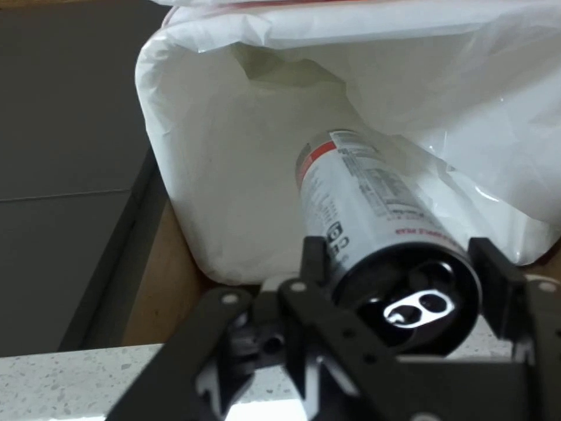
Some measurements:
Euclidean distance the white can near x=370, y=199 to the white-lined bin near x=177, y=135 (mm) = 233
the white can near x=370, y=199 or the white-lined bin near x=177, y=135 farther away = white-lined bin
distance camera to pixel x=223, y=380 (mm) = 104
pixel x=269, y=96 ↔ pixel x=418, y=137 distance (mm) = 204
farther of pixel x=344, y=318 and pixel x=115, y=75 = pixel x=115, y=75
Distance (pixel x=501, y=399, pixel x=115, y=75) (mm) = 538
